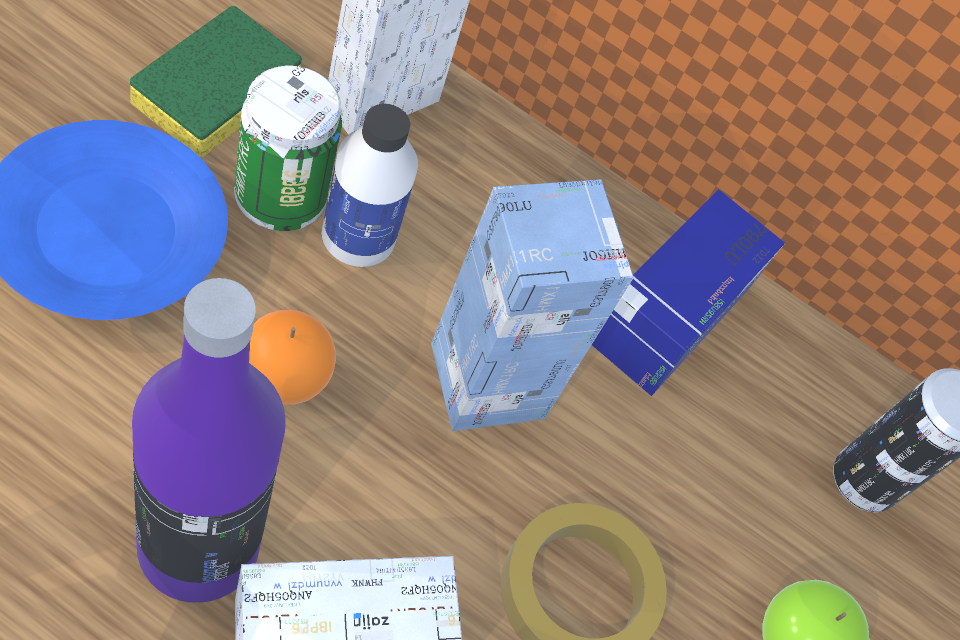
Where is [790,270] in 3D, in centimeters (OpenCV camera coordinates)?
(35.9, -5.7, 145.1)

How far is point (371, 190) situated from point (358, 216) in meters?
0.033

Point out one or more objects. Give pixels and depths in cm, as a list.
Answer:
- jar [287,147]: 83.0 cm
- box [528,301]: 71.9 cm

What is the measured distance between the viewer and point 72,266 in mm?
862

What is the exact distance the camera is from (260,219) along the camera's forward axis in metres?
0.902

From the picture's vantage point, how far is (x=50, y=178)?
887 millimetres

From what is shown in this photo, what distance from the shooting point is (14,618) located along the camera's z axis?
2.443 ft

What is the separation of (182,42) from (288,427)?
31.5 centimetres

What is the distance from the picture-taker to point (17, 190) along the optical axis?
871 millimetres

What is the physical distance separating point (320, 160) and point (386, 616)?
31.2 cm

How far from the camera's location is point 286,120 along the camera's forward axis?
0.827 m

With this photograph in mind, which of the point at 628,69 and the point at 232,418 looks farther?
the point at 628,69

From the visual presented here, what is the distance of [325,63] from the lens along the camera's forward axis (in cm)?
100.4

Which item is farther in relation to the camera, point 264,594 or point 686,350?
point 686,350

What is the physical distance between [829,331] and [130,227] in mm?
536

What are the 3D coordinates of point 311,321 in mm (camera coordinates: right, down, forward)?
(-111, 1, 826)

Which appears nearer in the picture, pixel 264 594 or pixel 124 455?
pixel 264 594

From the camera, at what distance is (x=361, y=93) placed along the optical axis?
3.038ft
